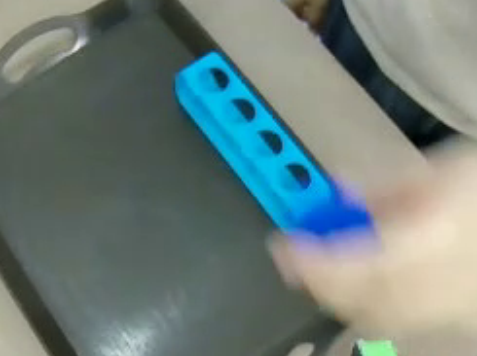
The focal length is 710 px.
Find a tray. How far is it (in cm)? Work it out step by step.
Position in the image: (123, 238)
Edge pixels: (14, 294), (226, 167)
Size in pixels = sqrt((226 - 14)^2 + (294 - 167)^2) = 247 px
Actual size: about 22.2 cm
Distance from the camera = focal length * actual size / size in pixels = 710 * 22.2 / 247 = 63.8 cm
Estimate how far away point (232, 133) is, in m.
0.597
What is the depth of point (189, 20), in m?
0.671
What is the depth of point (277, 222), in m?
0.611
